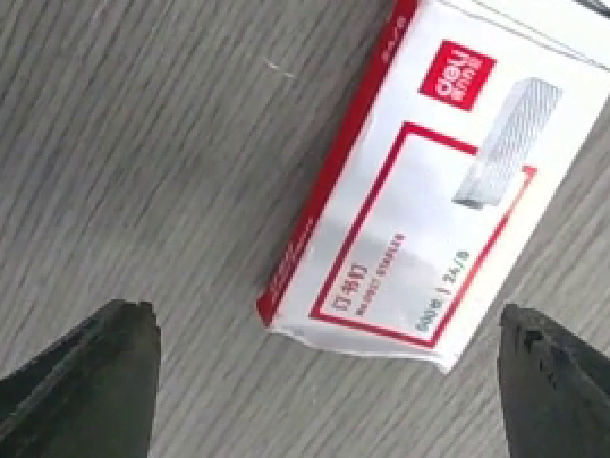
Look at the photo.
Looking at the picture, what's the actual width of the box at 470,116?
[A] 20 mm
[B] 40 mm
[B] 40 mm
